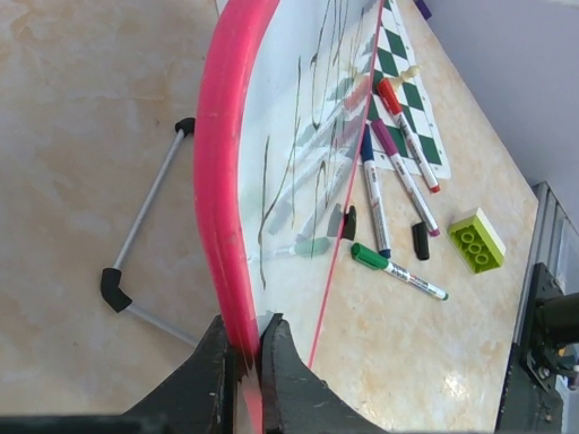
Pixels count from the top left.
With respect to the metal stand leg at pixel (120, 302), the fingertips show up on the right side of the frame.
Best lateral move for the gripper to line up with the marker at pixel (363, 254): right.
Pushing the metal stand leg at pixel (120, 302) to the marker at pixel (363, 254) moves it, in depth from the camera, farther
